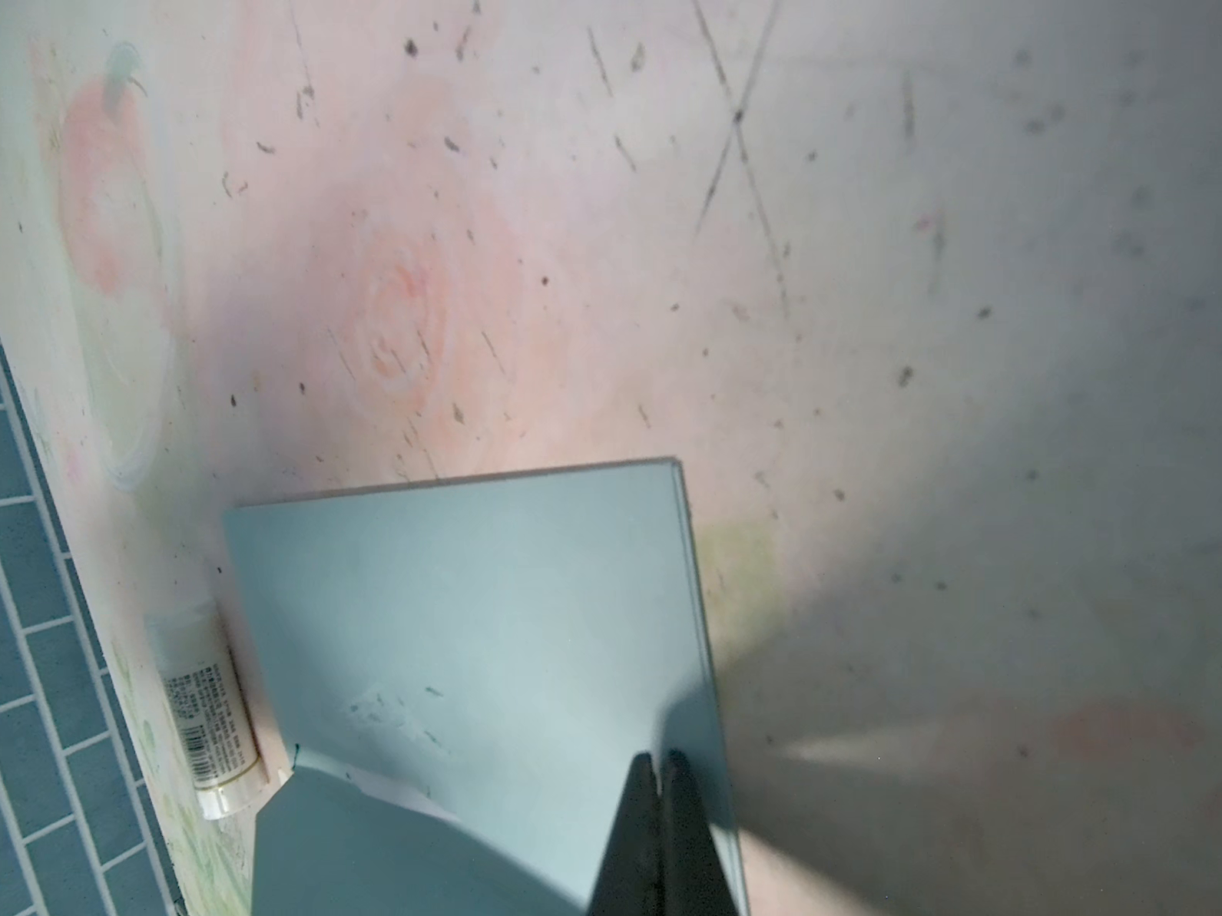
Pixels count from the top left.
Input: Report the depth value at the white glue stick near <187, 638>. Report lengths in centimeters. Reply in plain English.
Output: The distance between the lens and the white glue stick near <187, 638> is 23.8 cm.
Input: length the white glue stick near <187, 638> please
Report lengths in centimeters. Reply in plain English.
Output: End to end, the white glue stick near <187, 638> spans about 9.4 cm.
